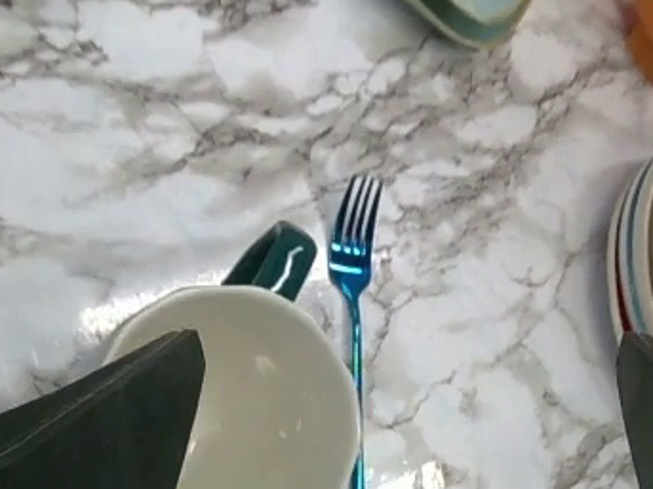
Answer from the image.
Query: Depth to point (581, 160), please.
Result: 49.3 centimetres.
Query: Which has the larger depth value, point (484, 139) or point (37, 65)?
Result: Point (484, 139).
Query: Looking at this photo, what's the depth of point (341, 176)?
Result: 39.8 centimetres.
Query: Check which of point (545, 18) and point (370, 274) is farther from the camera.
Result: Point (545, 18).
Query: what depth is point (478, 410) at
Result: 39.9 centimetres.
